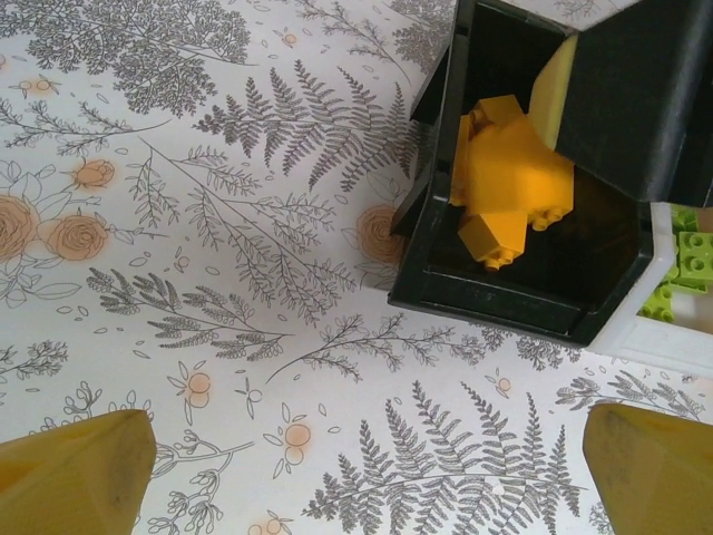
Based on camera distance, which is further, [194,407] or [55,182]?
[55,182]

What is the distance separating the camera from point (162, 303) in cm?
23.3

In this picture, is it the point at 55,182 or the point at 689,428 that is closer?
the point at 689,428

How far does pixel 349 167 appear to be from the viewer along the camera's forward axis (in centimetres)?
28.5

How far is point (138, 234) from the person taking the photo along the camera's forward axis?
24.2cm

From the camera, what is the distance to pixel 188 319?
23.4cm

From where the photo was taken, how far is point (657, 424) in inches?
3.12

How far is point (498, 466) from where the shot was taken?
0.803 feet

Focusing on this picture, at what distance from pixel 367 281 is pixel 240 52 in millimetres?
181

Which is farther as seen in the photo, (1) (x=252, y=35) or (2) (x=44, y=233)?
(1) (x=252, y=35)

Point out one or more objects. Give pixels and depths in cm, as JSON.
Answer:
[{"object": "white bin", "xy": [668, 346], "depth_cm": 24.7}, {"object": "patterned table", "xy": [223, 223], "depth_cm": 25.5}]

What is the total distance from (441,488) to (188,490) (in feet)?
0.429

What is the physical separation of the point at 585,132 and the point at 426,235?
8.6 cm

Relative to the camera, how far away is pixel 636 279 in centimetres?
22.2

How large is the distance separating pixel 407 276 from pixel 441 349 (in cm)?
6.3

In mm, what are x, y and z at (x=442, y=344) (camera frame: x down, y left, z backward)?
(46, -50, -260)

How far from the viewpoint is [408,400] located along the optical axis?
0.805 ft

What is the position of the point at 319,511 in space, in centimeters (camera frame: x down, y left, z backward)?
(12.3, 2.1, -21.8)
